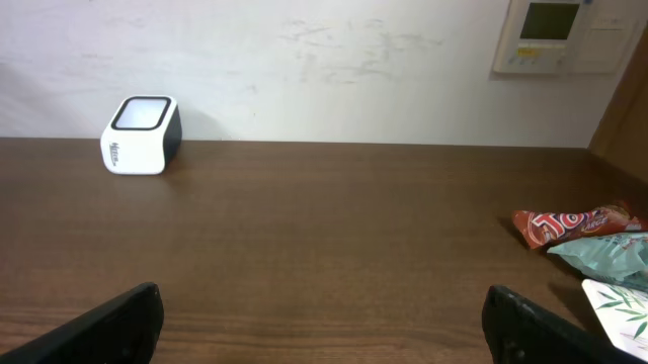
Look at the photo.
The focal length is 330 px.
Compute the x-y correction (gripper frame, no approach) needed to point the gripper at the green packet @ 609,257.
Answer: Right 0.263 m and down 0.117 m.
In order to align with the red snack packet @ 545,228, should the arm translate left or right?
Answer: Right.
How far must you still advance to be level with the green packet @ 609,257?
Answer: 0.173 m.
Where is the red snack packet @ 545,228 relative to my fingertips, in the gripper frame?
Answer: Right 0.252 m, down 0.130 m and forward 0.243 m.
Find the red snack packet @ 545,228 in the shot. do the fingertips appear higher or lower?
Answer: Lower.
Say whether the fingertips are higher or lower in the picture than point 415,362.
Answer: Higher.
